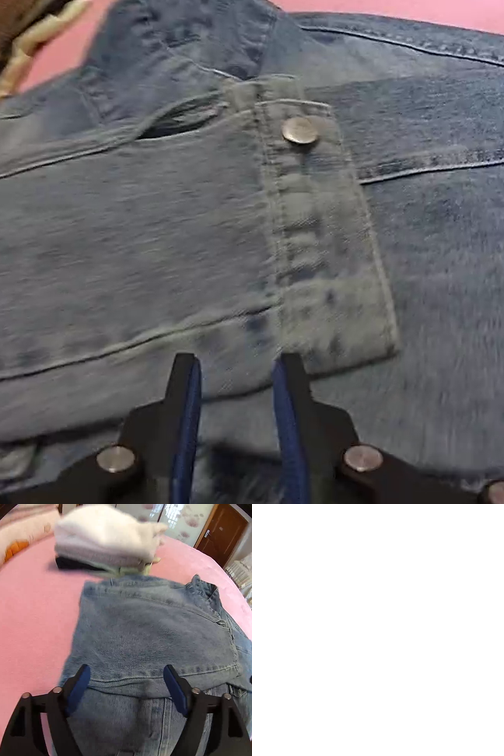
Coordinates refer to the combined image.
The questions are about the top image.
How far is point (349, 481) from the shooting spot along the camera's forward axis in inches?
2.94

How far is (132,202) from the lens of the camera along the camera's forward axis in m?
0.23

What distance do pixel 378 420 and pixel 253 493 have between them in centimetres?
4.9

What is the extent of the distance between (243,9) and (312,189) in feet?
0.51

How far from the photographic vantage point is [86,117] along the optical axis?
29.1cm

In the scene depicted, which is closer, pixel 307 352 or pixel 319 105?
pixel 307 352

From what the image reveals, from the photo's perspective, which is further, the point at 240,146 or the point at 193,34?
the point at 193,34

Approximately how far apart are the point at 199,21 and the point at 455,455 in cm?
30.1

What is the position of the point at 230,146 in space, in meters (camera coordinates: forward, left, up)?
(0.238, 0.011, 0.053)

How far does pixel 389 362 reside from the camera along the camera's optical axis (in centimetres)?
16.0

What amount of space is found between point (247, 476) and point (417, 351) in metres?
0.07

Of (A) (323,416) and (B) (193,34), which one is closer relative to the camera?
(A) (323,416)

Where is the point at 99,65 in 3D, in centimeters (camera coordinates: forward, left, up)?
(31.0, 10.9, 13.3)

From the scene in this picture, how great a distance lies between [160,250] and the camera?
214 mm

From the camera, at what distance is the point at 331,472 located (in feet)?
0.26

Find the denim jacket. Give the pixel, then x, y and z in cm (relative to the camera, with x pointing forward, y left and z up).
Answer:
(312, 236), at (19.9, -2.5, 0.6)

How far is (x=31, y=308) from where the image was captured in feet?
0.70

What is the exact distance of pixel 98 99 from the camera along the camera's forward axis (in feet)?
0.98
